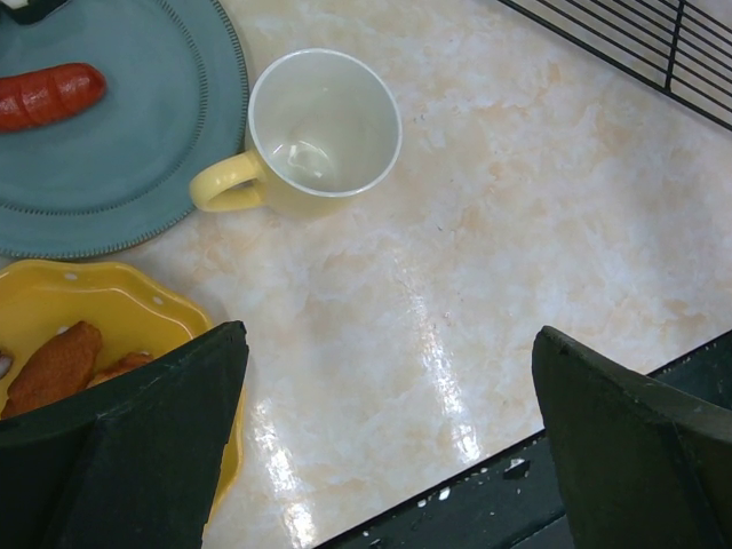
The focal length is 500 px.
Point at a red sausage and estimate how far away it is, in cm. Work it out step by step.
Position in the image: (14, 103)
Edge pixels: (5, 78), (13, 130)
Size in the image = √((13 − 5)² + (130 − 78)²) = 53 px
True size ≈ 2.8 cm
Depth = focal length × true size ÷ size in the image = 500 × 2.8 ÷ 53 = 26.4 cm
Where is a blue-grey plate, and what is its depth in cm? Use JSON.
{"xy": [61, 191], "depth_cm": 29.4}
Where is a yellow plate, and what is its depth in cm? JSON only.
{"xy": [4, 313], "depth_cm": 27.9}
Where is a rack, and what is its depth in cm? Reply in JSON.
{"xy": [660, 39], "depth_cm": 47.0}
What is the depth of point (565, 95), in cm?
43.4
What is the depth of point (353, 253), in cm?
35.9
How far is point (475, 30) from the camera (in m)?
0.412
